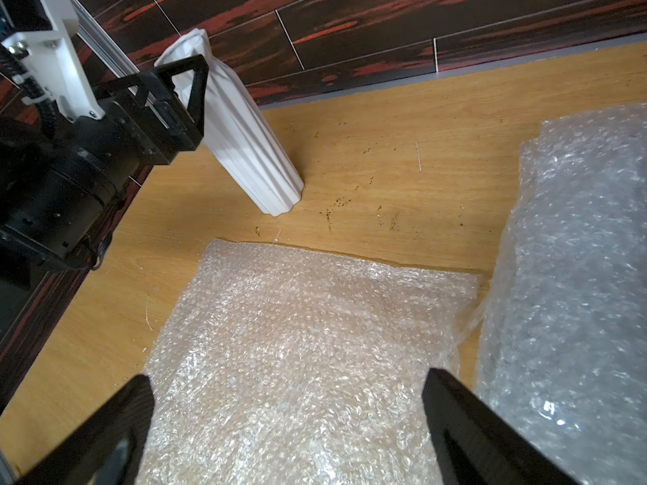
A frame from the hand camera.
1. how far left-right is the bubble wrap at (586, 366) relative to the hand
16 cm right
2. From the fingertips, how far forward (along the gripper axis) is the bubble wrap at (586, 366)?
Approx. 5 cm
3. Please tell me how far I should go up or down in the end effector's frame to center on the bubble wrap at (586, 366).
5 cm down
